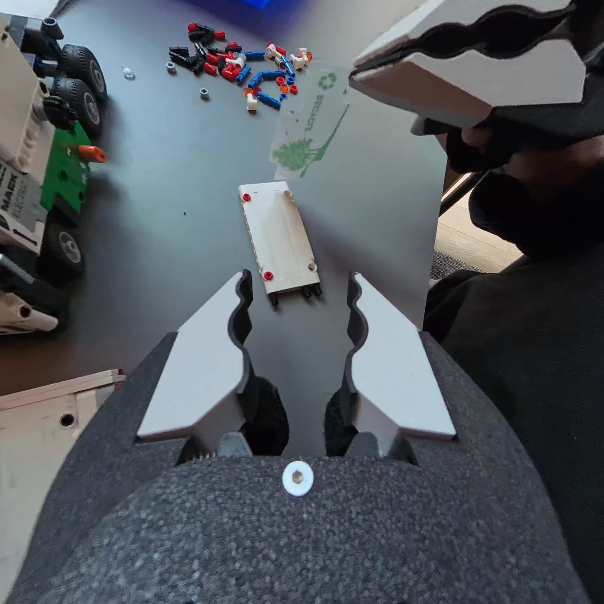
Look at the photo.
Q1. Compared with the spot at pixel (525, 88), is the table at (147, 228) closer to the camera? True or false?
A1. False

Q2. From where the camera is, is the spot at pixel (551, 430) the more distant one compared to the spot at pixel (103, 64)? True or false?
A2. False

Q3. Depth-wise, which is further back, the spot at pixel (565, 429) or the spot at pixel (7, 111)?
A3. The spot at pixel (565, 429) is further away.

Q4. Which of the spot at pixel (17, 347) and the spot at pixel (393, 87) is at the greater distance from the camera?
A4. That would be the spot at pixel (17, 347).

Q5. how far between the spot at pixel (565, 429) and the table at (147, 228)
A rough figure will do.
A5. That's roughly 27cm.

Q6. How far apart, point to point, are the spot at pixel (393, 87) and the spot at pixel (7, 111)? A rough figure will do.
A6. My estimate is 17cm.

